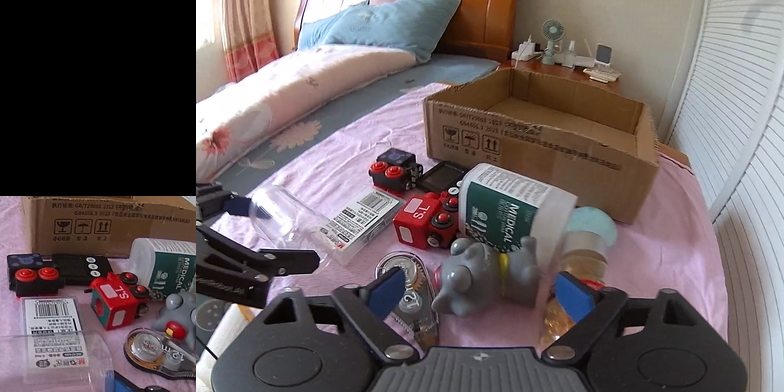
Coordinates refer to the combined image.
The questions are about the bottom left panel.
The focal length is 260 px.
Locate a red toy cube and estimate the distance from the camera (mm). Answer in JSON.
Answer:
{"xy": [116, 301], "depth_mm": 220}

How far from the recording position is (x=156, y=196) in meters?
0.457

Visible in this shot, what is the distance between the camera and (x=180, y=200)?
389mm

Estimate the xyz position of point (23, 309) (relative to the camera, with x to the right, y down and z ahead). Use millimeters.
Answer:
(-65, 14, 217)

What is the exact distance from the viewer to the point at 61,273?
27.3 cm

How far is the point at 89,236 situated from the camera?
0.989 feet

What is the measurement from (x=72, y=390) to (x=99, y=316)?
12.1 cm

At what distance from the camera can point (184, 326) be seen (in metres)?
0.219

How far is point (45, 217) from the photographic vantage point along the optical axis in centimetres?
26.8

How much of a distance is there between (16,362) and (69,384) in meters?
0.028

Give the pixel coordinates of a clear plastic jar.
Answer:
(23, 376)

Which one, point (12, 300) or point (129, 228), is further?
point (129, 228)

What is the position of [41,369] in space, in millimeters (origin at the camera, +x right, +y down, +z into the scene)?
(-26, 36, 116)

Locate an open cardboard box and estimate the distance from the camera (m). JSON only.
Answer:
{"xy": [106, 219], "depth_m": 0.294}

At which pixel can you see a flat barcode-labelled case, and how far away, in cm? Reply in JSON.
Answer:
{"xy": [51, 315], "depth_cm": 21.5}

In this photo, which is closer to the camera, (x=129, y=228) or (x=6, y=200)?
(x=129, y=228)

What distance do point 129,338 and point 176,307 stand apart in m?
0.054

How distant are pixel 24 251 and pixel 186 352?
0.221 m

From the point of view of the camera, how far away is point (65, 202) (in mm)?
264

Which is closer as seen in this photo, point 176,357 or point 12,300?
point 176,357

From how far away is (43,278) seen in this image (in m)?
0.230
